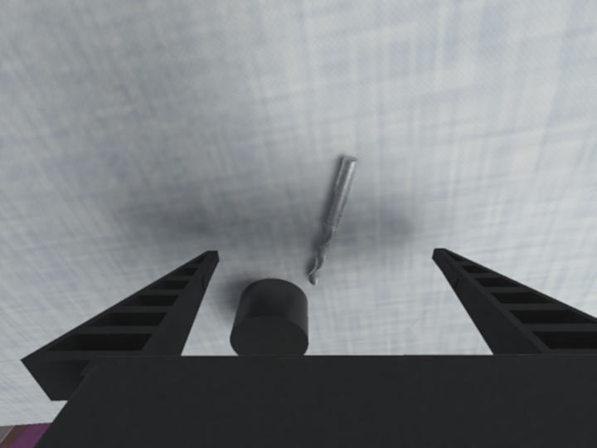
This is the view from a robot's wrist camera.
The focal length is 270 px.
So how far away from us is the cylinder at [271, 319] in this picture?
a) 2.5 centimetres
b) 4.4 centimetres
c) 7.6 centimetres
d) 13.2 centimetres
d
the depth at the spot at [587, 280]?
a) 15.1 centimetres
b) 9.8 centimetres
a
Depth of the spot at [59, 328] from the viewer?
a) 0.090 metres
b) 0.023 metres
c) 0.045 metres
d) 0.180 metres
d
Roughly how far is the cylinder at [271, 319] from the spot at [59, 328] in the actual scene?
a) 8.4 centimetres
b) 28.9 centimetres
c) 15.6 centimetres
c
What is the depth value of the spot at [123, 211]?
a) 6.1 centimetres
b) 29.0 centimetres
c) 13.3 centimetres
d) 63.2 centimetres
c
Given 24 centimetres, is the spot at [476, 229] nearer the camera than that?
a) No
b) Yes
b
